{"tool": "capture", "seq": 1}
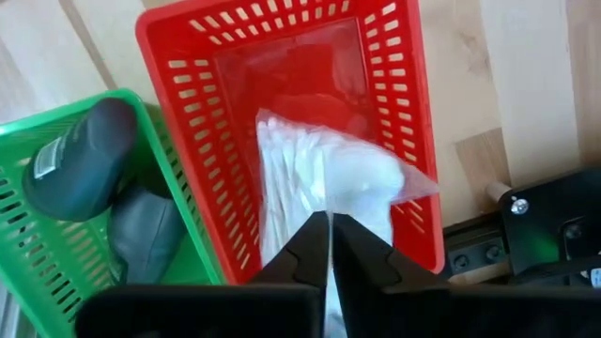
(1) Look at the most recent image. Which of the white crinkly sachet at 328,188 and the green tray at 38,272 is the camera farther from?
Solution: Looking at the white crinkly sachet at 328,188 and the green tray at 38,272, the one further back is the green tray.
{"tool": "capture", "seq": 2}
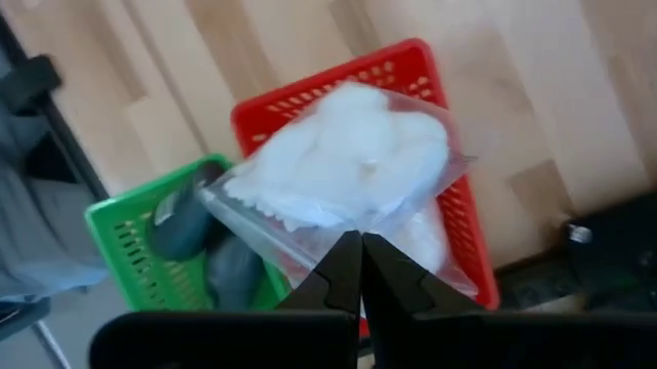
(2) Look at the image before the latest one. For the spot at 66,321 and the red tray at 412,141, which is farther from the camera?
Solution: Comparing how far the spot at 66,321 and the red tray at 412,141 are from the camera, the farther is the spot at 66,321.
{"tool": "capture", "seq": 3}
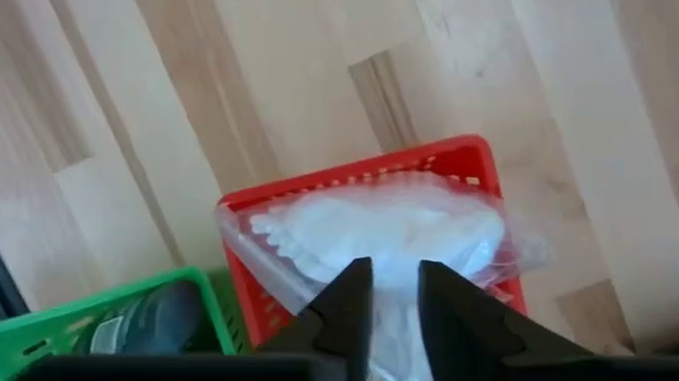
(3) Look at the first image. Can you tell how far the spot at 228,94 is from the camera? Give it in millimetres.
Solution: The depth of the spot at 228,94 is 186 mm.
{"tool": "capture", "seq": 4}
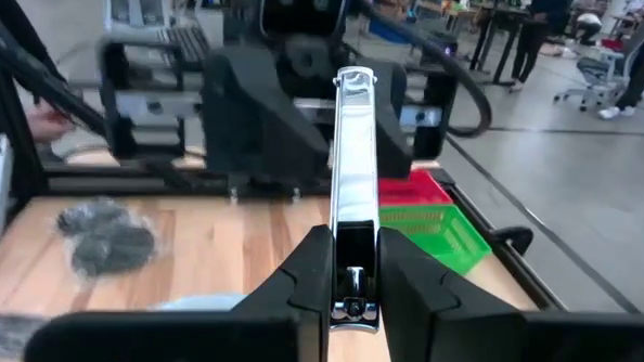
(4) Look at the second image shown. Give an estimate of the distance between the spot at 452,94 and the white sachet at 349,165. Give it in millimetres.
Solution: The spot at 452,94 and the white sachet at 349,165 are 117 mm apart.
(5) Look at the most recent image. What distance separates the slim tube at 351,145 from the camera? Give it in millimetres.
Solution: From the lens, the slim tube at 351,145 is about 114 mm away.
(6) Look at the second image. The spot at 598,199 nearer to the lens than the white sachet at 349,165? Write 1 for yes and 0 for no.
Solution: 0
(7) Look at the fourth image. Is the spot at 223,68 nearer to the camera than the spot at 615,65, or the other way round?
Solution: Of the spot at 615,65 and the spot at 223,68, the shallower in depth is the spot at 223,68.
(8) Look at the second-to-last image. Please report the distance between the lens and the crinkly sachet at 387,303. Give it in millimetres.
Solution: As far as I can tell, the crinkly sachet at 387,303 is 132 mm from the camera.
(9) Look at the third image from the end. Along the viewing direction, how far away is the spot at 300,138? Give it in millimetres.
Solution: The camera's distance to the spot at 300,138 comes out to 152 mm.
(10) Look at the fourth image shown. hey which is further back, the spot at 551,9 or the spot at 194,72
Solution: Of the two, the spot at 551,9 and the spot at 194,72, the farther is the spot at 551,9.
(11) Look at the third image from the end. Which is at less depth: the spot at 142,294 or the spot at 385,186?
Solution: Measured from the camera, the closer of the spot at 142,294 and the spot at 385,186 is the spot at 385,186.
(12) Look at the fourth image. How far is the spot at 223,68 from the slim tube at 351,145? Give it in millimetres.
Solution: From the spot at 223,68 to the slim tube at 351,145 it is 73 mm.
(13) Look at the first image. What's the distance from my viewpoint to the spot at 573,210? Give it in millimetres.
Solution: The depth of the spot at 573,210 is 182 mm.
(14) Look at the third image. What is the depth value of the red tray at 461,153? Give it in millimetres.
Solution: Looking through the camera, the red tray at 461,153 is about 156 mm away.
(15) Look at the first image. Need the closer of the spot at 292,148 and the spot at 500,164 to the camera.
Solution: Between the spot at 292,148 and the spot at 500,164, the lens is nearest to the spot at 292,148.
